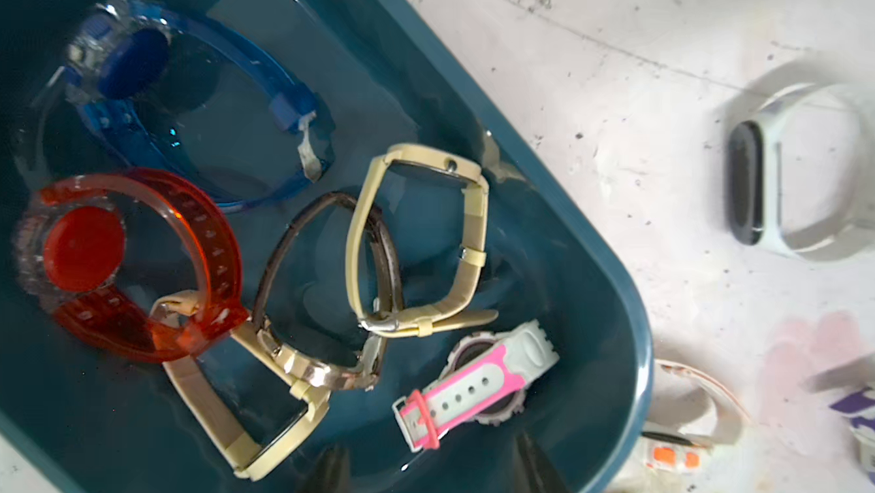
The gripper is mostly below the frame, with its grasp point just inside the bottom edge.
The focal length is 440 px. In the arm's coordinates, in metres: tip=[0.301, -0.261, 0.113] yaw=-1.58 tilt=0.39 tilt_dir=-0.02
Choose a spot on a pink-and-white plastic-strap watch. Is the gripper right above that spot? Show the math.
Pink-and-white plastic-strap watch: at (475, 382)
Where the gripper would land: (431, 329)
Error right in the image ≈ 0.015 m
Error up in the image ≈ -0.006 m
Image right, in the arm's axes = (cos(yaw), sin(yaw)) = (cos(-1.58), sin(-1.58)) = (-0.009, -1.000)
Image up, in the arm's axes = (-sin(yaw), cos(yaw)) = (1.000, -0.009)
Move = error right × image right + error up × image up = 0.015 × (-0.009, -1.000) + (-0.006) × (1.000, -0.009) = (-0.006, -0.015) m
Target = tip + move = (0.301, -0.261) + (-0.006, -0.015) = (0.295, -0.276) m
Distance to move = √((-0.006)² + (-0.015)²) = 0.016 m
Lined up (within 0.02 m)? 0.016 < 0.02, so yes
